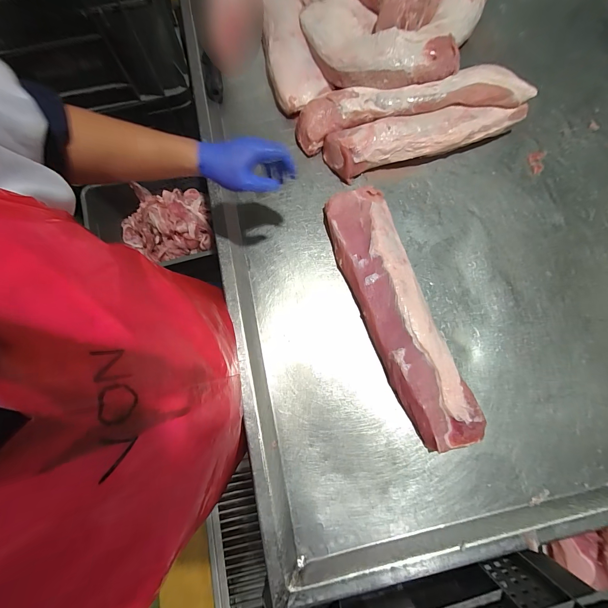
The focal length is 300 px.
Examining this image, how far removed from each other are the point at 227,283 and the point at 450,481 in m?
0.54

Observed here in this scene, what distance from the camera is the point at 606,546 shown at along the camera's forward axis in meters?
0.74

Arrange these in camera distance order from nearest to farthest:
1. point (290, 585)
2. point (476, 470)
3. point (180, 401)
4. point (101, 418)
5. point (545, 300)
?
point (101, 418), point (180, 401), point (290, 585), point (476, 470), point (545, 300)

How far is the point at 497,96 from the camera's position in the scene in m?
0.64

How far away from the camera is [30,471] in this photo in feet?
0.54

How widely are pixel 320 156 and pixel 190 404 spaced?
608 mm

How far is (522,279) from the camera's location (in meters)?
0.62

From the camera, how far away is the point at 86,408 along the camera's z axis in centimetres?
20.2

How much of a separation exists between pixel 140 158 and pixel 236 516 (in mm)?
1385

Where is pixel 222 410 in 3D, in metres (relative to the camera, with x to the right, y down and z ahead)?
(-0.098, 0.129, 0.360)

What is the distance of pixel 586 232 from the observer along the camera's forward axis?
25.83 inches

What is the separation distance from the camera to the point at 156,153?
417mm

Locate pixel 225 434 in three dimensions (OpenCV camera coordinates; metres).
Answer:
(-0.099, 0.164, 0.376)

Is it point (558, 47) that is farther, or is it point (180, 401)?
point (558, 47)

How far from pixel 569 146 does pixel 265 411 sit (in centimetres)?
93.1

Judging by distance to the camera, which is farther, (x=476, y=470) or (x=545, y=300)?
(x=545, y=300)

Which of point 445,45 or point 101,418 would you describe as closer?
point 101,418

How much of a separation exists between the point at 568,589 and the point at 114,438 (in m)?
0.61

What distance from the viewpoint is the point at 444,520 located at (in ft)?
1.66

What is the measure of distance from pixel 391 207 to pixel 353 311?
0.25 meters

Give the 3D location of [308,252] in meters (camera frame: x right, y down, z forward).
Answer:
(0.010, -0.109, 0.626)

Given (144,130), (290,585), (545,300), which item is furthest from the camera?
(545,300)

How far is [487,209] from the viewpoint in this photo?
2.164 ft
